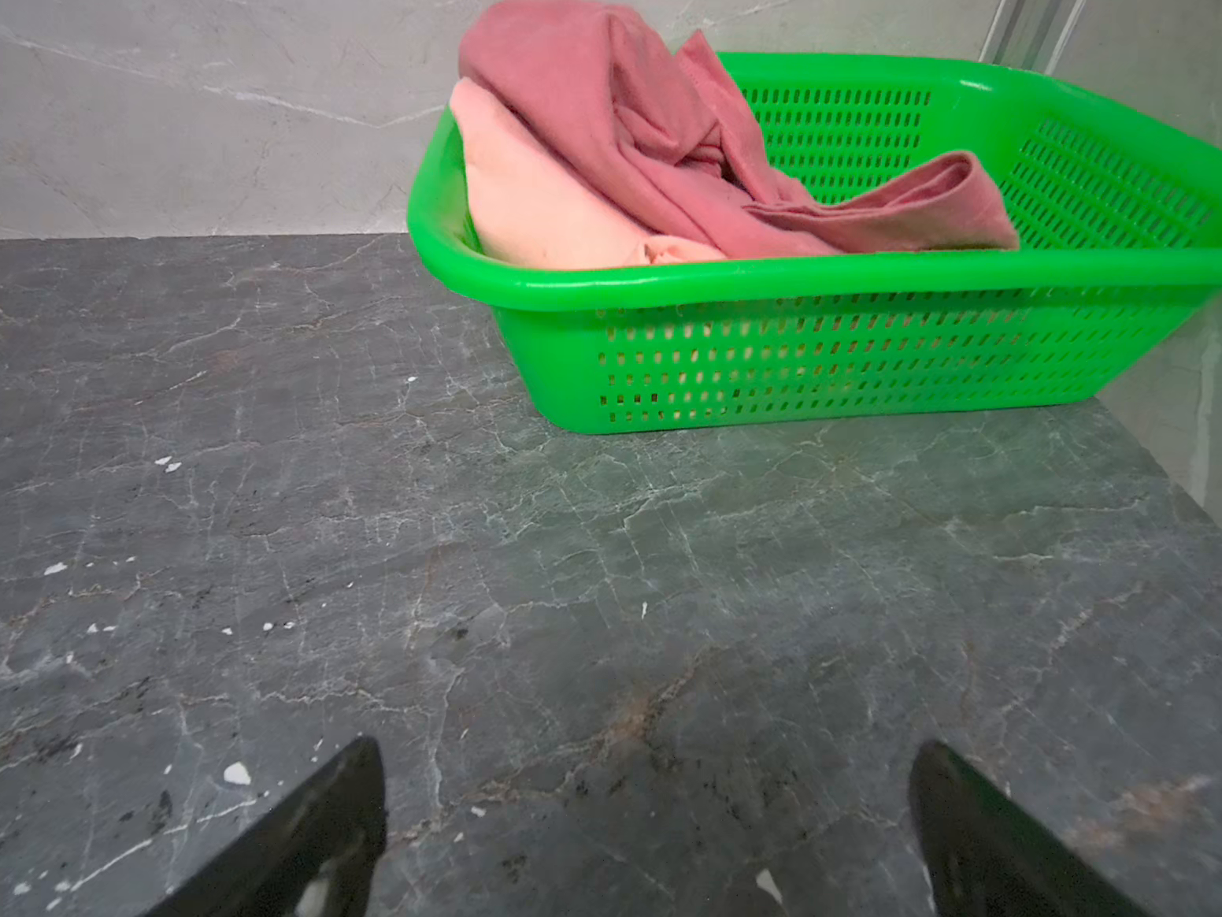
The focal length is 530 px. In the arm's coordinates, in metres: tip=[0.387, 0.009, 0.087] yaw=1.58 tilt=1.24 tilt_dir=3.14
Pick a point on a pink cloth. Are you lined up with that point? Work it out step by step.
Pink cloth: at (644, 115)
Going straight down, the gripper lands at: (637, 856)
Error right in the picture ≈ -0.001 m
Error up in the picture ≈ 0.235 m
Picture right, in the arm's axes = (cos(yaw), sin(yaw)) = (cos(1.58), sin(1.58)) = (-0.009, 1.000)
Picture up, in the arm's axes = (-sin(yaw), cos(yaw)) = (-1.000, -0.009)
Move = error right × picture right + error up × picture up = -0.001 × (-0.009, 1.000) + 0.235 × (-1.000, -0.009) = (-0.235, -0.003) m
New position = tip + move = (0.387, 0.009) + (-0.235, -0.003) = (0.152, 0.006) m
Distance to move = √((-0.235)² + (-0.003)²) = 0.235 m
Lined up (within 0.02 m)? 0.235 ≥ 0.02, so no
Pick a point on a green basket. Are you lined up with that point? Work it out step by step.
Green basket: at (1148, 220)
Going straight down, the gripper lands at: (637, 856)
Error right in the picture ≈ 0.267 m
Error up in the picture ≈ 0.248 m
Picture right, in the arm's axes = (cos(yaw), sin(yaw)) = (cos(1.58), sin(1.58)) = (-0.009, 1.000)
Picture up, in the arm's axes = (-sin(yaw), cos(yaw)) = (-1.000, -0.009)
Move = error right × picture right + error up × picture up = 0.267 × (-0.009, 1.000) + 0.248 × (-1.000, -0.009) = (-0.250, 0.265) m
New position = tip + move = (0.387, 0.009) + (-0.250, 0.265) = (0.137, 0.274) m
Distance to move = √((-0.250)² + 0.265²) = 0.364 m
Lined up (within 0.02 m)? 0.364 ≥ 0.02, so no
